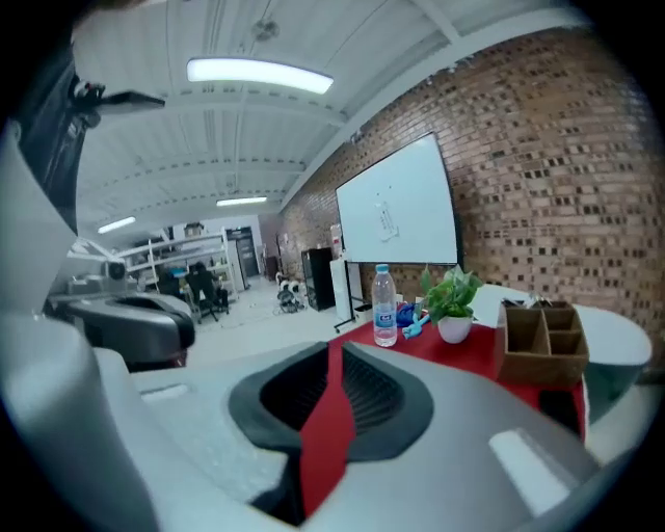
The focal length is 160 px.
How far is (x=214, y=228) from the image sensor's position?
4291 millimetres

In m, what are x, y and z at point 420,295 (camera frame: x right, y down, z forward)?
(0.880, 0.310, 1.462)

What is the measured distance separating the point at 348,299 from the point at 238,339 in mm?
1685

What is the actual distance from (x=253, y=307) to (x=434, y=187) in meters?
3.632

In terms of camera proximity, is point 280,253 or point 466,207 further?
point 280,253

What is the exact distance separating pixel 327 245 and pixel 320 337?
1.546m

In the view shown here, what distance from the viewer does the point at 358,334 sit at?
18.52 inches

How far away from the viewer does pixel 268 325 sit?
7.536 ft

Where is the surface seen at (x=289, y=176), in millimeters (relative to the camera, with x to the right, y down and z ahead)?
(-1083, -2182, 3475)

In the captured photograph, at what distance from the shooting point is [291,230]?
4.231 metres

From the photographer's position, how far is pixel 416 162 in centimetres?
93.7

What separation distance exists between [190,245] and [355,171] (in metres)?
4.886

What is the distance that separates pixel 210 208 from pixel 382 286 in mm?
5397

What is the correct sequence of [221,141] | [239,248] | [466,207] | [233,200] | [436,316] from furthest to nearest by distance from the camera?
[239,248] → [233,200] → [221,141] → [466,207] → [436,316]

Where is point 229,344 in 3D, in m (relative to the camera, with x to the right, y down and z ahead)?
(-1.449, 1.102, 1.808)

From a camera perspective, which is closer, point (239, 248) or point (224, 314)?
point (224, 314)

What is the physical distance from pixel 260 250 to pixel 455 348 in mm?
5600

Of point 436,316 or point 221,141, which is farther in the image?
point 221,141

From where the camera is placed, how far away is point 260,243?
5110 millimetres

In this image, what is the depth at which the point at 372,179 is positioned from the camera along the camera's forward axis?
51.11 inches

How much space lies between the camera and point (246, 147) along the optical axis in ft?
6.757

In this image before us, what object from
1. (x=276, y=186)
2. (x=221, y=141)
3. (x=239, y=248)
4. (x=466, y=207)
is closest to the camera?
(x=466, y=207)

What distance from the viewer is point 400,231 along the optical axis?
118.5cm
